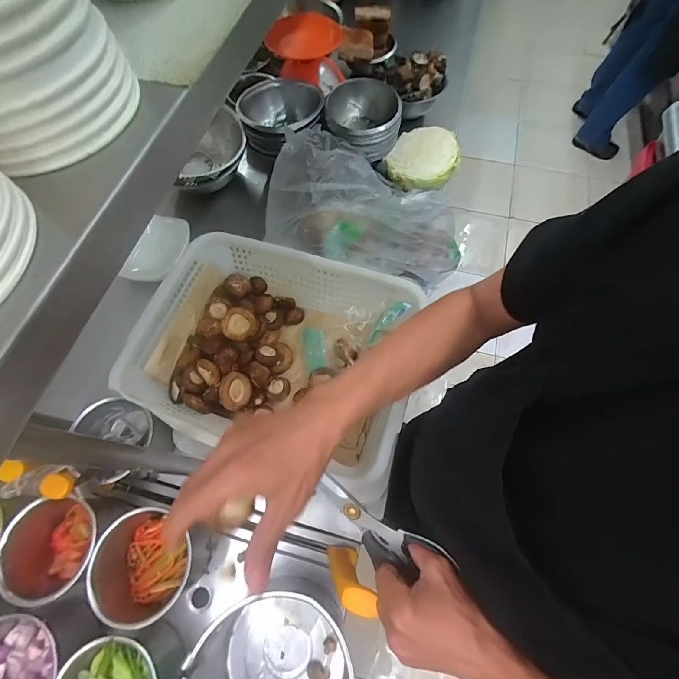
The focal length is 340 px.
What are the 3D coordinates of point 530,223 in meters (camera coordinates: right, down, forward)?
(0.983, -0.599, 1.743)

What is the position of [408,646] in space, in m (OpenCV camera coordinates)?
(0.059, 0.260, 0.287)

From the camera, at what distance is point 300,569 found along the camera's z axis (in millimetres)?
482

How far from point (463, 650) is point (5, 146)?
0.49m

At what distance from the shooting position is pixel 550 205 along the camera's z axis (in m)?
1.75

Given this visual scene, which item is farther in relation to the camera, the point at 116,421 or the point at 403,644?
the point at 116,421

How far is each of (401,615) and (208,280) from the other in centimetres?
51.6

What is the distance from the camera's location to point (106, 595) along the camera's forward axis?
439 millimetres

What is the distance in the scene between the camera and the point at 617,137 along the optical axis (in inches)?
80.60

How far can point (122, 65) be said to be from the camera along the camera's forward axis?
0.830ft

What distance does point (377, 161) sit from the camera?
28.35 inches

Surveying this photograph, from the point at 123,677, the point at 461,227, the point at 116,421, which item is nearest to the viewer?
the point at 123,677

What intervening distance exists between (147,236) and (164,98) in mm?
446

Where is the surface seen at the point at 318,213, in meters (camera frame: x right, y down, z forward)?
(-0.033, -0.199, 0.536)

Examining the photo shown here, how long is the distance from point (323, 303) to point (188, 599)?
480 millimetres

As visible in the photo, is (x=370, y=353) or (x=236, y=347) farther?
(x=236, y=347)

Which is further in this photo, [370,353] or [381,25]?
[381,25]

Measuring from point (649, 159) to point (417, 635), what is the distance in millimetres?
1570

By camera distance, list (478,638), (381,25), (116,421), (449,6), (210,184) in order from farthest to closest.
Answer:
(449,6) → (381,25) → (210,184) → (116,421) → (478,638)

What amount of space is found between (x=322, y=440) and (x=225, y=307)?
36.8cm

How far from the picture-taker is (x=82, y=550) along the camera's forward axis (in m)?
0.48

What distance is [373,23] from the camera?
0.87 m

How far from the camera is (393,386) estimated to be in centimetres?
31.8
